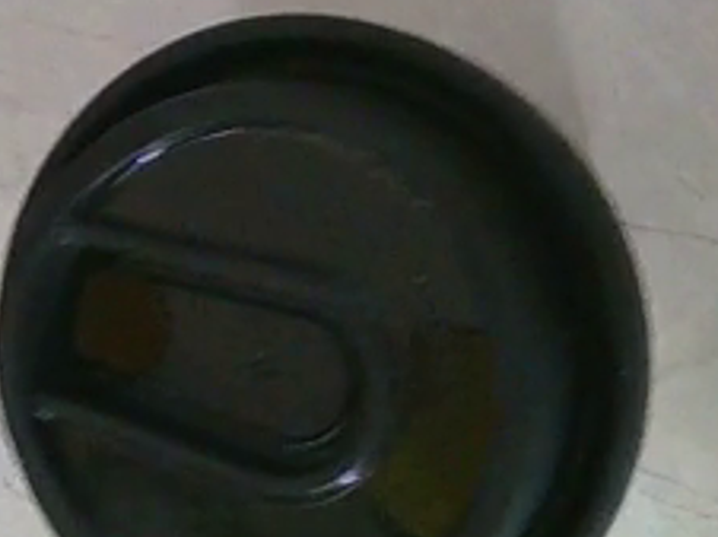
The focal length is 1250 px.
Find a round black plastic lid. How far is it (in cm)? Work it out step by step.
Pixel: (328, 341)
Endpoints: (18, 233), (622, 475)
Size in the image = √((622 - 18)² + (475 - 233)²) = 651 px
Actual size ≈ 8.0 cm
Depth = focal length · actual size / size in the image = 1250 · 8.0 / 651 = 15.4 cm
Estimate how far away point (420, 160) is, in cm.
14.5
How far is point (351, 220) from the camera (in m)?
0.147
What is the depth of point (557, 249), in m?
0.145
